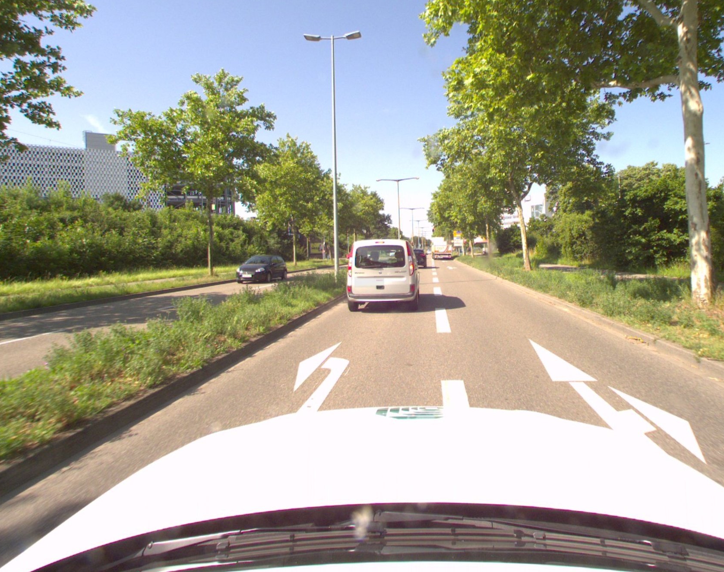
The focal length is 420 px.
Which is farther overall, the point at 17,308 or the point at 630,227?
the point at 630,227

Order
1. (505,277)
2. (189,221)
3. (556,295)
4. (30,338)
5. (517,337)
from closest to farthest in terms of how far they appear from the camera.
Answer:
(517,337) → (30,338) → (556,295) → (505,277) → (189,221)

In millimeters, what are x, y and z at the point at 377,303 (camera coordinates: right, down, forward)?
(405, 378, 9565)

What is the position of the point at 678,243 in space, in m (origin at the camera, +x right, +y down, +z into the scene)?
(16.23, -2.10, 19.74)

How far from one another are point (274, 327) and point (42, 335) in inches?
190

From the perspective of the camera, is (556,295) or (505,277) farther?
(505,277)

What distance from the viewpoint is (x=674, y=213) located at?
64.3 ft

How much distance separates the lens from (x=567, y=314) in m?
8.86

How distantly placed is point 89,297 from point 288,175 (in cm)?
2536

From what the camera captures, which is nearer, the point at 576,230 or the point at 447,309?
the point at 447,309

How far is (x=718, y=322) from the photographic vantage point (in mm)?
5928

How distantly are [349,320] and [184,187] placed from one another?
15.7 metres

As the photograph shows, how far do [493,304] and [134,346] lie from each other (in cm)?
827

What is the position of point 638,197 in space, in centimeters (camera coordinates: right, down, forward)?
(1448, -451, 2022)

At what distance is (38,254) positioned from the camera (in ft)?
88.2

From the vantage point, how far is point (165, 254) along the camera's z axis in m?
39.4

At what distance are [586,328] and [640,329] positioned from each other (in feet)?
3.16

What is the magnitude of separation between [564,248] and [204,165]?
2697 centimetres

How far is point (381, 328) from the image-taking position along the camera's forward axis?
8.21 metres

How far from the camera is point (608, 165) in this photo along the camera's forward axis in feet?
72.7

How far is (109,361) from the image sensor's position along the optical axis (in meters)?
5.13

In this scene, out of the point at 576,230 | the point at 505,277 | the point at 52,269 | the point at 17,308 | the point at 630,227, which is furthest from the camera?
the point at 576,230

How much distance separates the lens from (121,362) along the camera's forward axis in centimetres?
507
